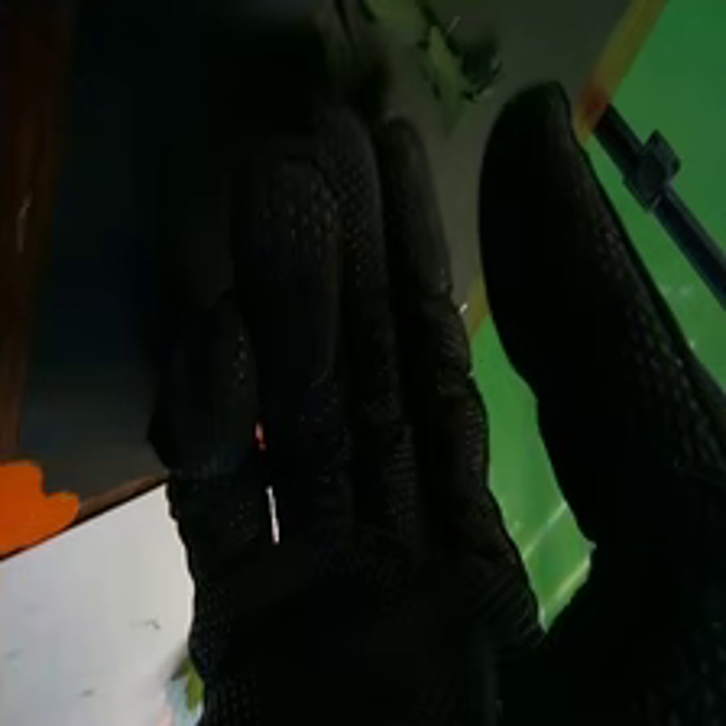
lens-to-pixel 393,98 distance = 4.4 in
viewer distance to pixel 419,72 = 4.5 in
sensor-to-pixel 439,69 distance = 4.7 in
